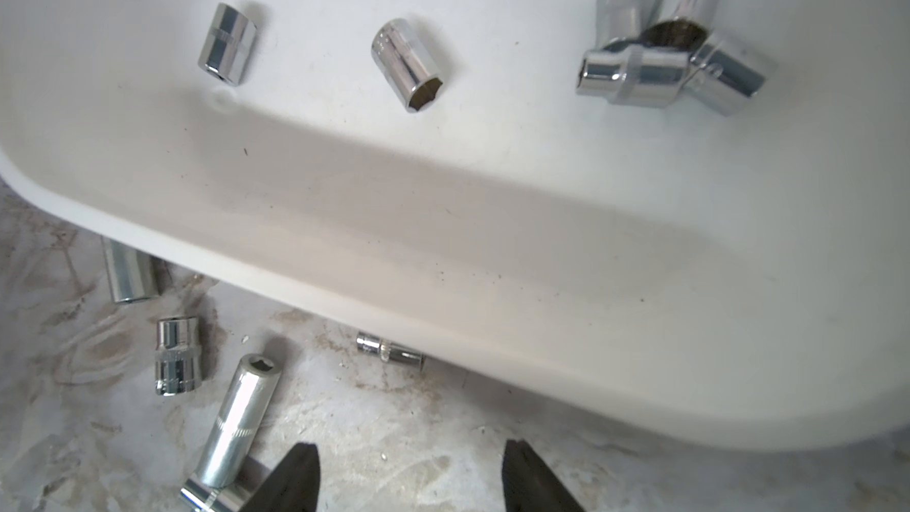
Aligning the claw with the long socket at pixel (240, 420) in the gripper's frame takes 70 mm to the left and 26 mm down.
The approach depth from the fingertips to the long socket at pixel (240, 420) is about 34 mm.
